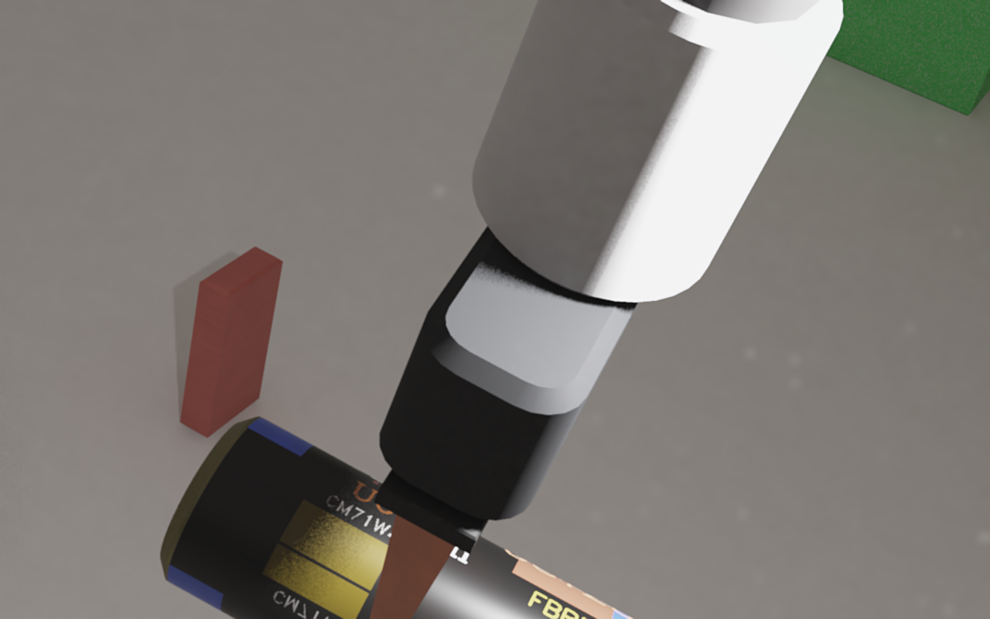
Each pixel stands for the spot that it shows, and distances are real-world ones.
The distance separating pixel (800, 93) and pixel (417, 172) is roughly 2.2 m.
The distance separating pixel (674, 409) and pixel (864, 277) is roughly 0.5 m.
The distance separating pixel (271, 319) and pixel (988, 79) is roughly 1.7 m.
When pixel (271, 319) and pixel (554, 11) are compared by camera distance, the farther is pixel (271, 319).
